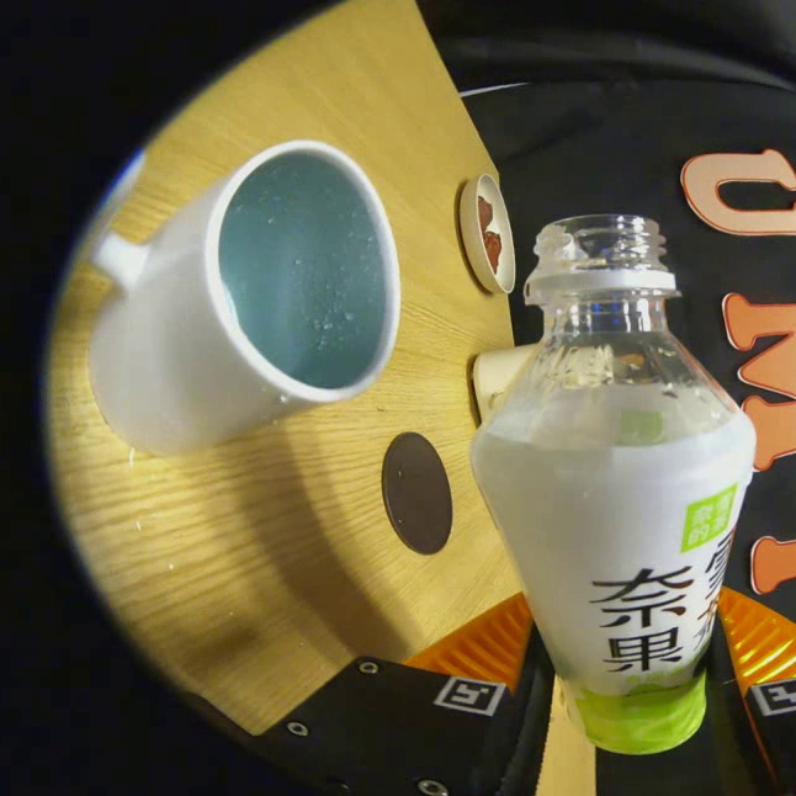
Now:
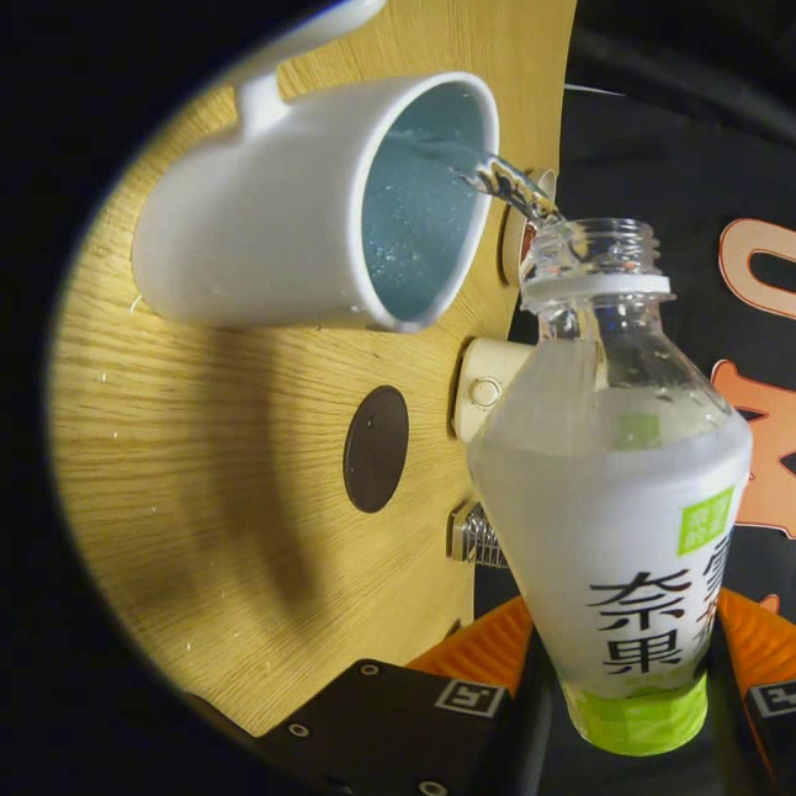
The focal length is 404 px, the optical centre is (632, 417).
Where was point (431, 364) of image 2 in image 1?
[443, 396]
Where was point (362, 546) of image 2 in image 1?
[438, 586]
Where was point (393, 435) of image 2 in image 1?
[428, 475]
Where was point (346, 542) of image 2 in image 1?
[421, 588]
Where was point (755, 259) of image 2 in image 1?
[723, 190]
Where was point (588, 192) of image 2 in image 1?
[533, 183]
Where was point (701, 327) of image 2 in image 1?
[695, 266]
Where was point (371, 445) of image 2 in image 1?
[409, 492]
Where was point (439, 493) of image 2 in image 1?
hidden
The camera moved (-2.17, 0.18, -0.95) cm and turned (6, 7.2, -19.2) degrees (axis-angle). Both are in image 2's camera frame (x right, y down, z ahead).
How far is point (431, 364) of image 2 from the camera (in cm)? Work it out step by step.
Match in image 1: (443, 396)
Lens distortion: too large to triangulate
Depth by eye ≈ 33.2 cm
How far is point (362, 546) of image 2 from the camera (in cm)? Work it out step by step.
Match in image 1: (438, 586)
Lens distortion: too large to triangulate
Depth by eye ≈ 22.3 cm
